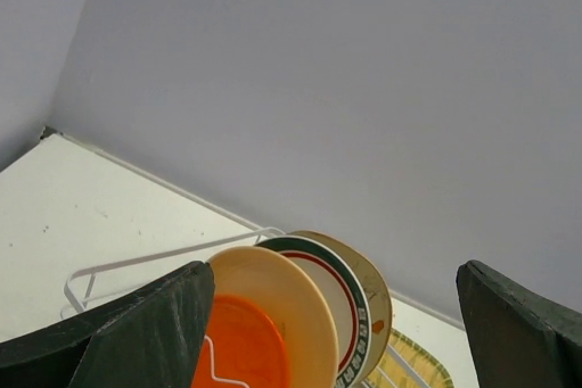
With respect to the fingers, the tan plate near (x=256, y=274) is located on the left.
